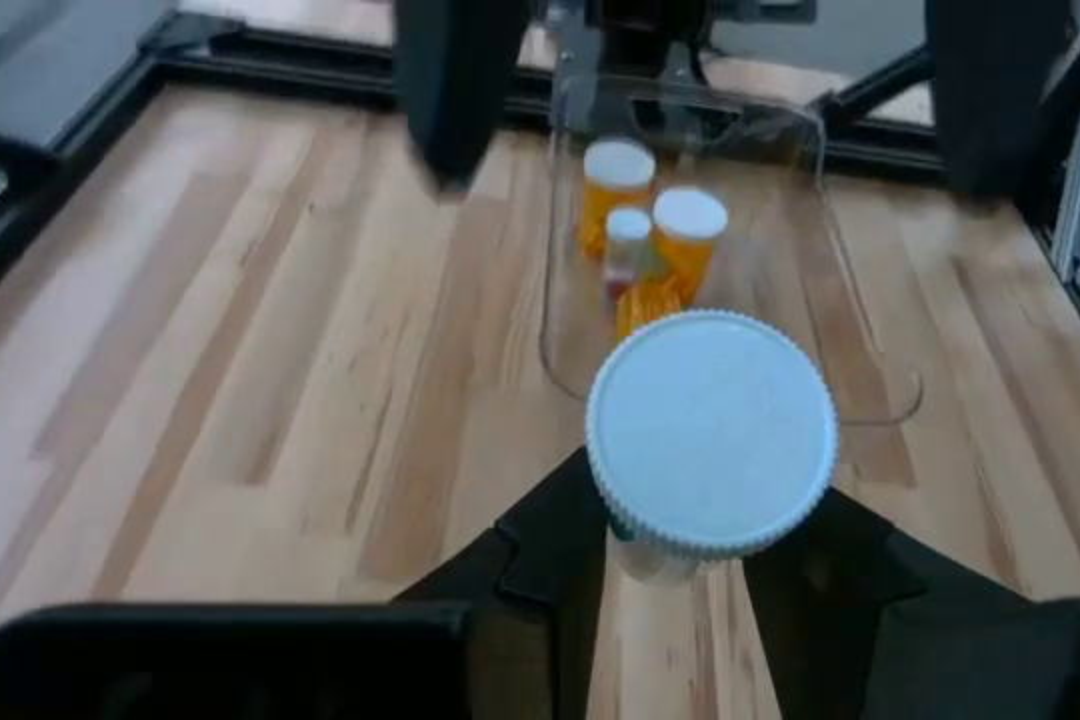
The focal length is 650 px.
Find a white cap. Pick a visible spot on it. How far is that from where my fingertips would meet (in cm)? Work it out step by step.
Where the fingertips would meet: pixel (680, 478), depth ≈ 11.0 cm
White cap: pixel (711, 431), depth ≈ 7.1 cm
Forward = object depth - fingertip depth = 7.1 - 11.0 = -3.9 cm
Right of the fingertips ≈ 0.0 cm
Down from the fingertips ≈ -1.2 cm
Total distance = sqrt(forward^2 + right^2 + down^2) = sqrt((-3.9)^2 + 0.0^2 + (-1.2)^2) = 4.1 cm
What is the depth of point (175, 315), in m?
0.38
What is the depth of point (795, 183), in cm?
55.5
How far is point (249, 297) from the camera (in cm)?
39.5
